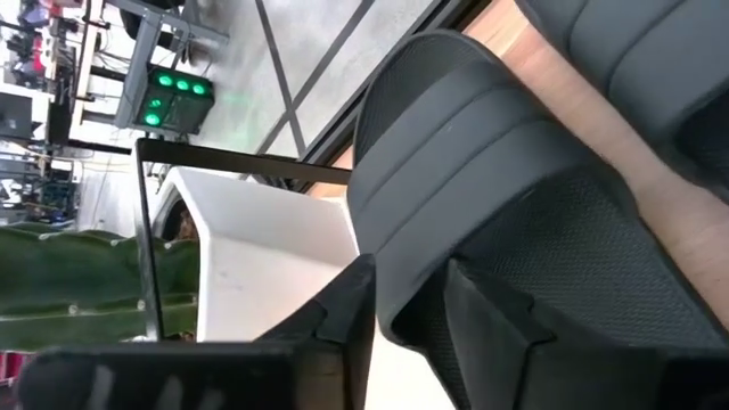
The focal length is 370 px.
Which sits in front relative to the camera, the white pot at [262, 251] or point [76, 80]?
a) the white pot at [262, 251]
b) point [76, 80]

a

